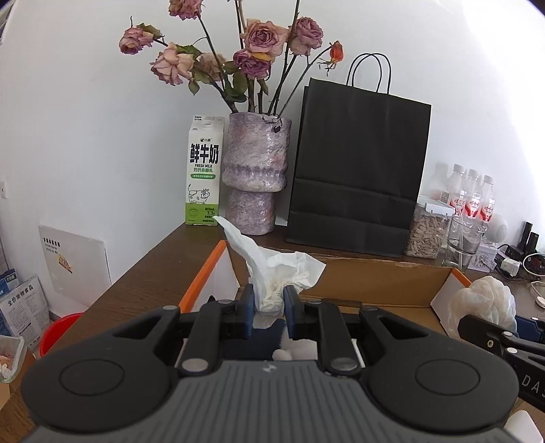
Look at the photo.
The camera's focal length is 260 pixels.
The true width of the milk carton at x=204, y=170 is 72mm.
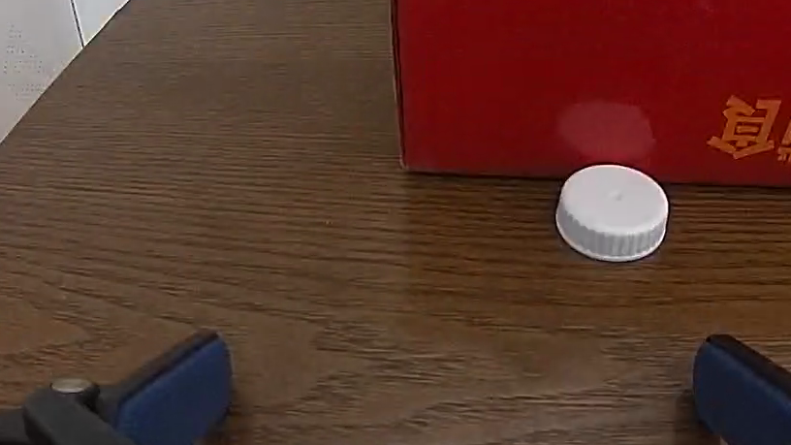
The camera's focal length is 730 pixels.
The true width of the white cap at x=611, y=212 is 30mm.
